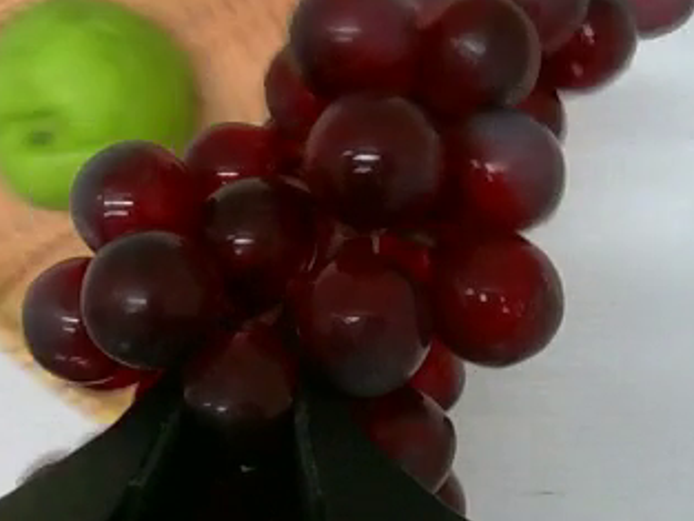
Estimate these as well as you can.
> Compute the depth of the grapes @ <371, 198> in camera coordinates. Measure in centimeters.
I'd estimate 12.1 centimeters.
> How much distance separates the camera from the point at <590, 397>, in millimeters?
314 millimeters from the camera.
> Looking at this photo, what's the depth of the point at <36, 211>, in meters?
That's 0.295 meters.
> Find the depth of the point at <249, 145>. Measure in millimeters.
139 millimeters from the camera.
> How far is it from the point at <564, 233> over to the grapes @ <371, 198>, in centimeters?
It's about 19.2 centimeters.
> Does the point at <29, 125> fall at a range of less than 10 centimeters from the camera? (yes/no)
no
